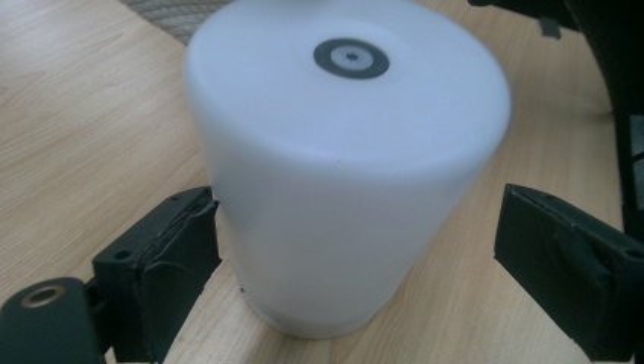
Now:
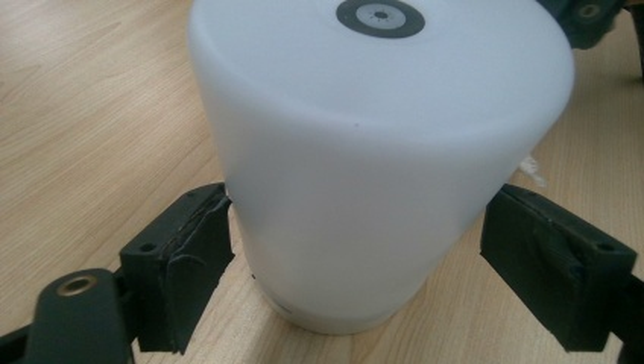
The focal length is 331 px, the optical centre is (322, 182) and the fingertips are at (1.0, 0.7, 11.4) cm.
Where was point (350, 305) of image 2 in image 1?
[329, 308]
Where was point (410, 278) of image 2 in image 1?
[384, 282]
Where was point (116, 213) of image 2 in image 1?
[112, 216]
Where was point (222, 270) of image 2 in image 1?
[208, 276]
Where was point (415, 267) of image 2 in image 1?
[387, 272]
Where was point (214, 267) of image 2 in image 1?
[198, 274]
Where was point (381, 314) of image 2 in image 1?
[361, 317]
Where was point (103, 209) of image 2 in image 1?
[100, 212]
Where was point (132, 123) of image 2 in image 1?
[131, 131]
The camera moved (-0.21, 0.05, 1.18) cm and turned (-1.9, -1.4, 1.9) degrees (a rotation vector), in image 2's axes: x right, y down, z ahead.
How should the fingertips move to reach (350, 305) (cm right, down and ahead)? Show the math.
In image 1: (329, 308)
Lens distortion: small, but there's too little parallax to triangulate reliably
Depth ≈ 11.5 cm
Right of the camera = (x - centre x) × depth / focal length = (350 - 322) × 11.5 / 331 = 1.0 cm
Down from the camera = (y - centre y) × depth / focal length = (305 - 182) × 11.5 / 331 = 4.3 cm
Offset = (right, down, depth) - fingertips = (1.0, 4.3, 11.5) - (1.0, 0.7, 11.4) = (0.0, 3.6, 0.1) cm
Would the fingertips close on that exact spot? no
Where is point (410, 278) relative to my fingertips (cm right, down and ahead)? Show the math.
In image 1: (384, 282)
Lens distortion: small
Corrected for the turn = (384, 282) rotated by (1.9, 1.4, -1.9) degrees = (395, 268)
Disparity in x = 395 - 410 = -15 px
Pixels from centre = 395 - 322 = 73 px
Depth = (focal length × move right - pixels from centre × move ahead) / disparity = (331 × (-0.21) - 73 × 1.18) / (-15) = (-69.51 - 86.14) / (-15) = -155.65 / (-15) = 10.4 cm
Right of the camera = (x - centre x) × depth / focal length = (410 - 322) × 10.4 / 331 = 2.8 cm
Down from the camera = (y - centre y) × depth / focal length = (278 - 182) × 10.4 / 331 = 3.0 cm
Offset = (right, down, depth) - fingertips = (2.8, 3.0, 10.4) - (1.0, 0.7, 11.4) = (1.8, 2.3, -1.0) cm
Would the fingertips close on that exact spot? no
